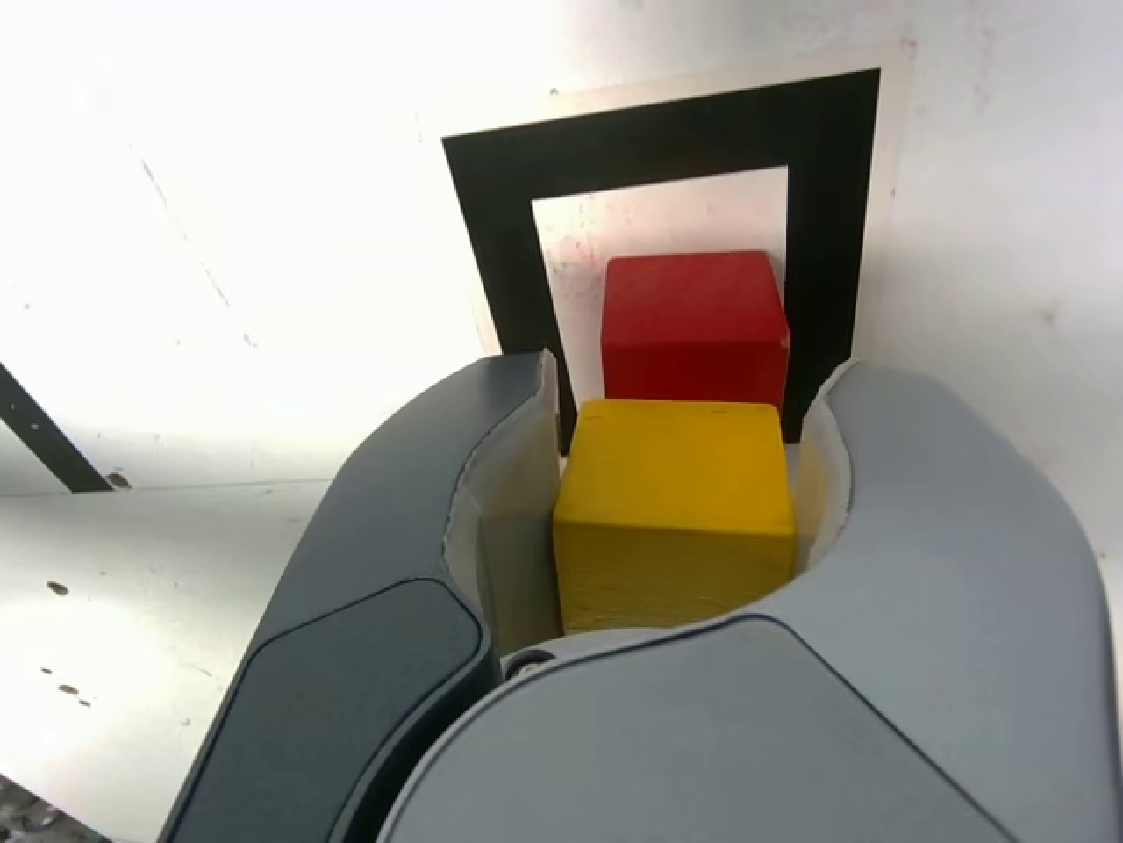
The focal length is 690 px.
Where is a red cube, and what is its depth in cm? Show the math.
Location: (693, 327)
Endpoints: (602, 318), (789, 332)
Size in the image = √((789 − 602)² + (332 − 318)²) = 188 px
True size ≈ 4.1 cm
Distance = focal length × true size / size in the image = 690 × 4.1 / 188 = 15.0 cm
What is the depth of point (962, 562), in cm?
6.5
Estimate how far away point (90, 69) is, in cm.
15.9
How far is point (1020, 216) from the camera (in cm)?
15.9
